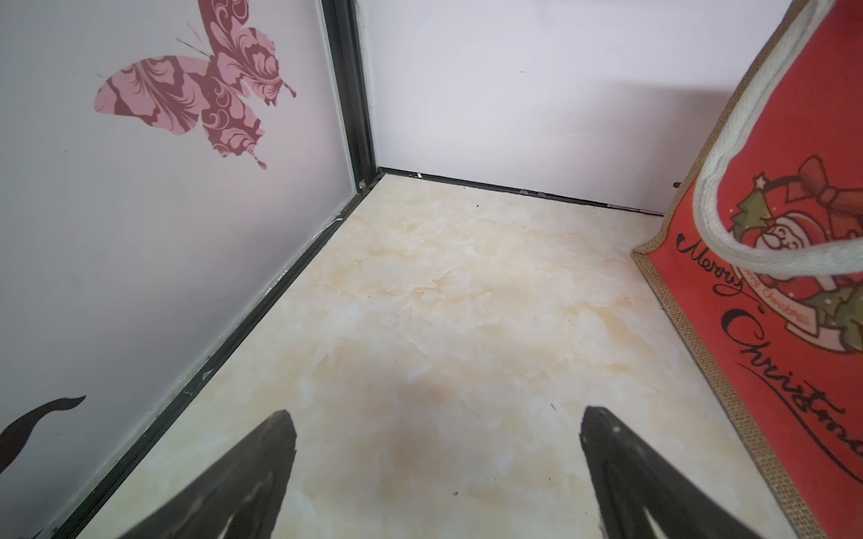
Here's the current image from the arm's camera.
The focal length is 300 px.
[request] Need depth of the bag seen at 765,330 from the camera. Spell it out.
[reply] twenty centimetres
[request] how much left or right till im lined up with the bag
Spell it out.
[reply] twenty-two centimetres to the right
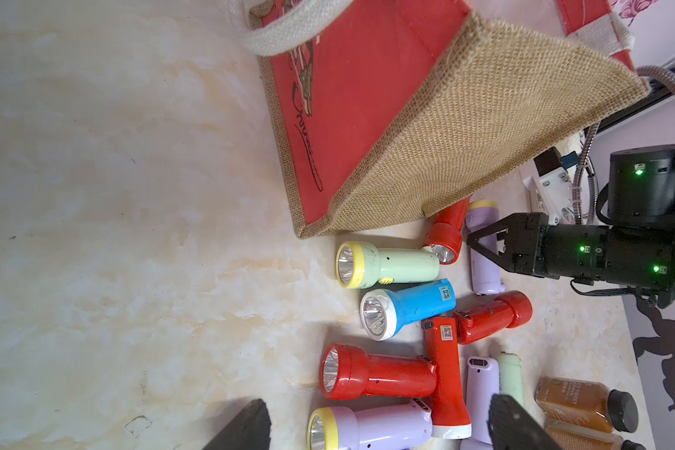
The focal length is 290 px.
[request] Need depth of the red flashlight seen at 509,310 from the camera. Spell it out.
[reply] thirty-nine centimetres
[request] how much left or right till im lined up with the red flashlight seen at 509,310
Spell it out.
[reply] eighteen centimetres to the right
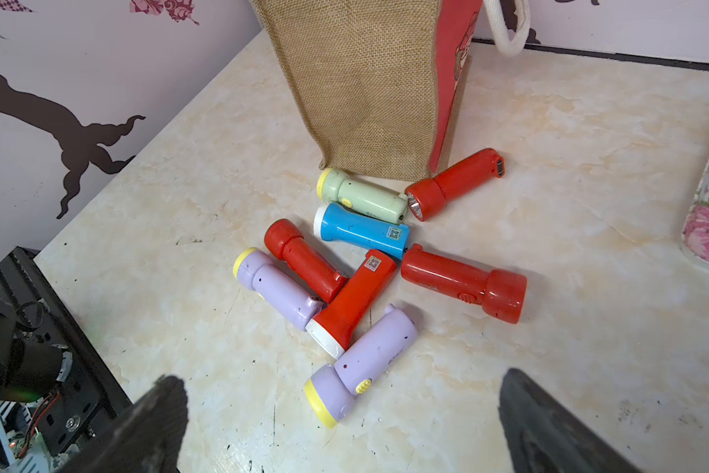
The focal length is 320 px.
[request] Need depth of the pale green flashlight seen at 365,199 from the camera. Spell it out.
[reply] forty-two centimetres
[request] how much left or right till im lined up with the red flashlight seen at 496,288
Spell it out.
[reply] fifteen centimetres to the right
